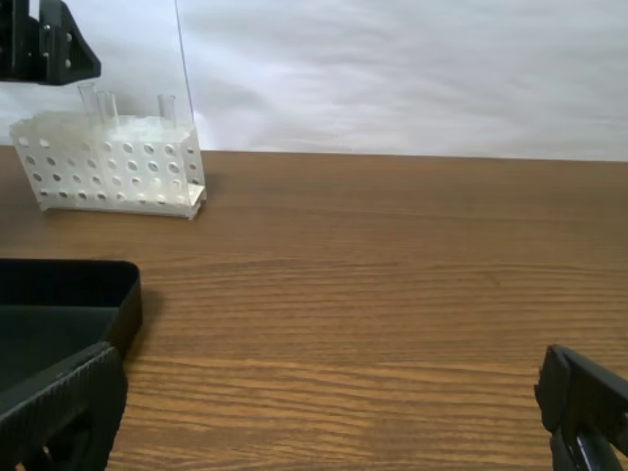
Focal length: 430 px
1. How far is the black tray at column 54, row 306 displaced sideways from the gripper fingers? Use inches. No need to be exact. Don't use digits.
left by nine inches
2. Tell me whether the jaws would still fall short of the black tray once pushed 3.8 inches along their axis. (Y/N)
Y
